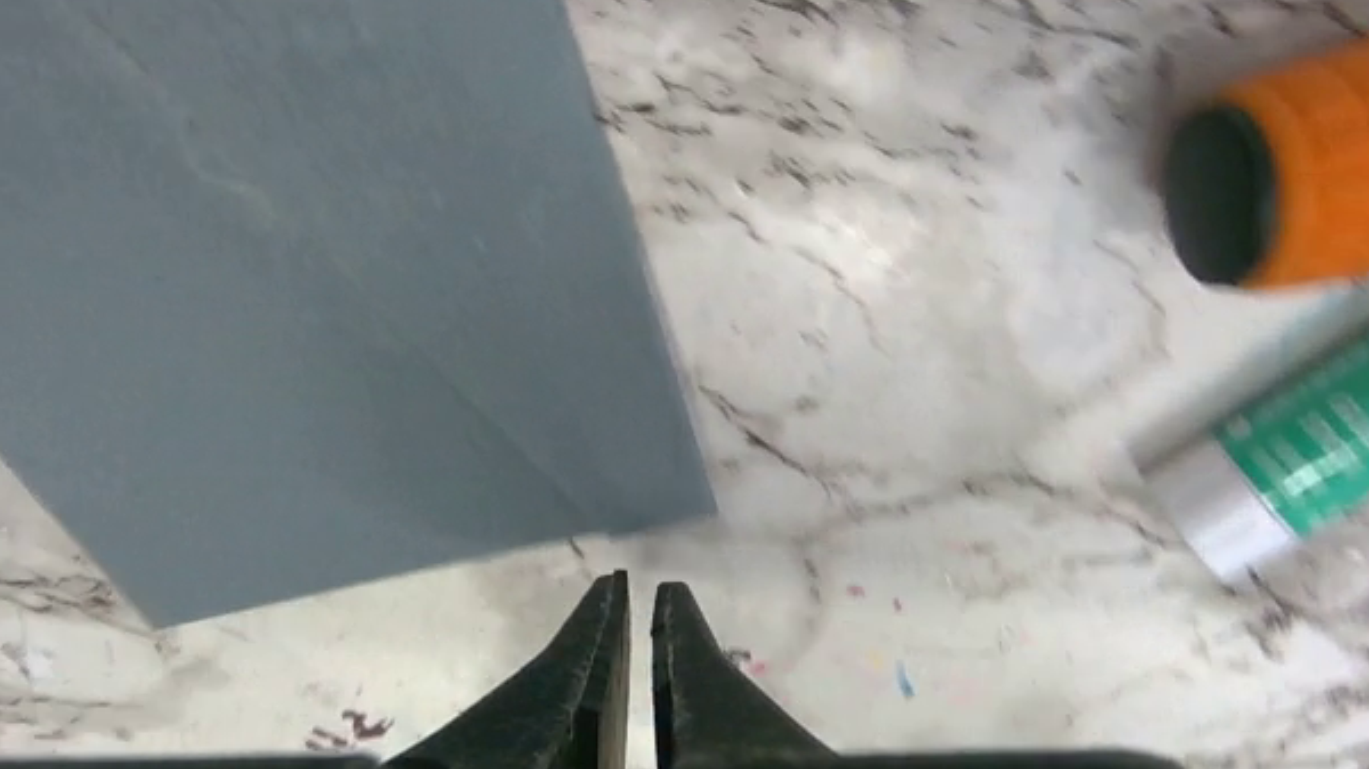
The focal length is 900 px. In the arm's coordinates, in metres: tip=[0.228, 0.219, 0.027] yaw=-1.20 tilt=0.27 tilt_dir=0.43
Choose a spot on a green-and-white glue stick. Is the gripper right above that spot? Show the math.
Green-and-white glue stick: pixel (1294, 459)
Spot straight below the gripper: (648, 553)
Error right in the picture: about 0.095 m
Error up in the picture: about 0.030 m
Picture right, in the arm's axes = (cos(yaw), sin(yaw)) = (cos(-1.20), sin(-1.20)) = (0.362, -0.932)
Picture up, in the arm's axes = (-sin(yaw), cos(yaw)) = (0.932, 0.362)
Move = error right * picture right + error up * picture up = 0.095 * (0.362, -0.932) + 0.030 * (0.932, 0.362) = (0.062, -0.078) m
Target = tip + move = (0.228, 0.219) + (0.062, -0.078) = (0.290, 0.141) m
Distance to move = sqrt(0.062^2 + (-0.078)^2) = 0.100 m
Lined up (within 0.02 m)? 0.100 >= 0.02, so no
